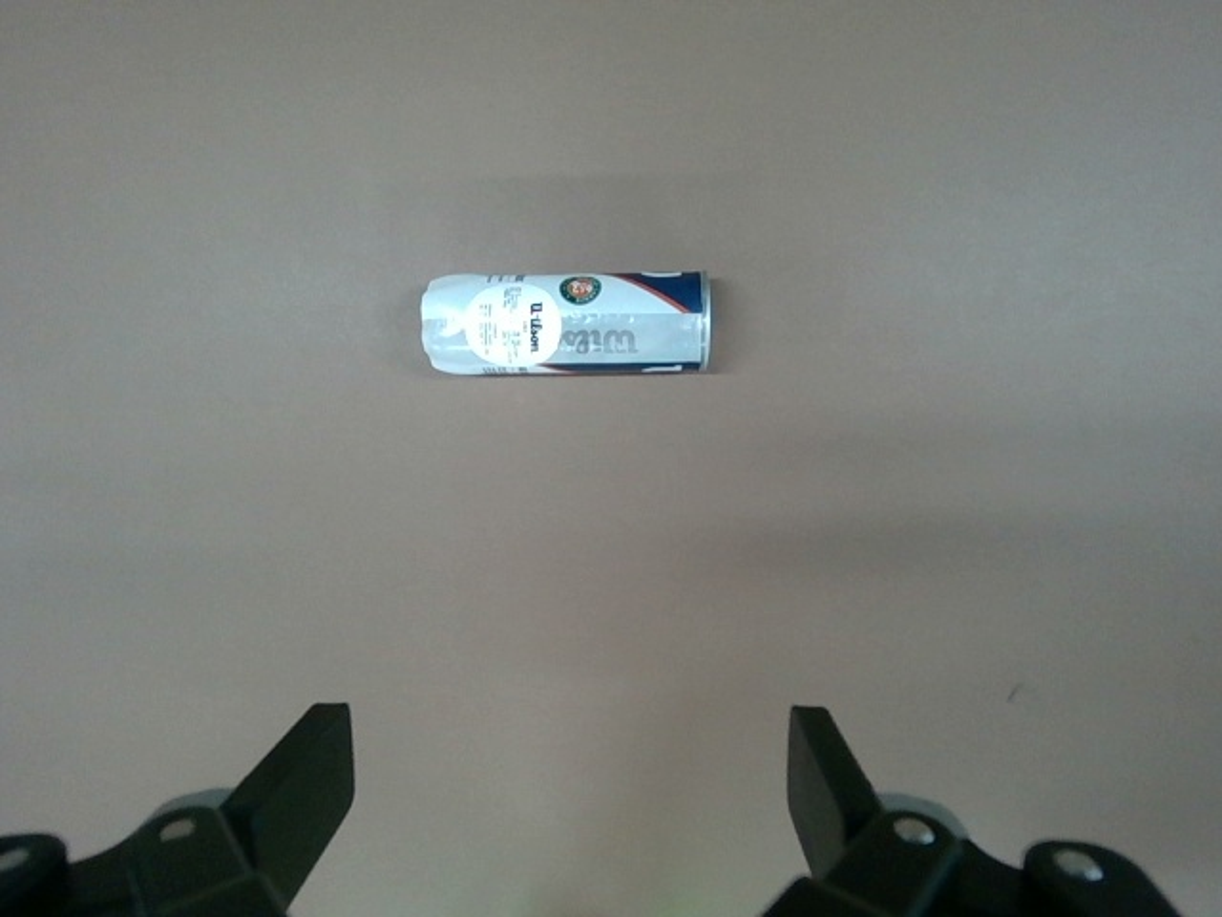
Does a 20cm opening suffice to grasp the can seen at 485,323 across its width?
yes
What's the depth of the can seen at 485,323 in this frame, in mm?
532mm
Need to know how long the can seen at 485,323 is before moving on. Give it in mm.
207mm
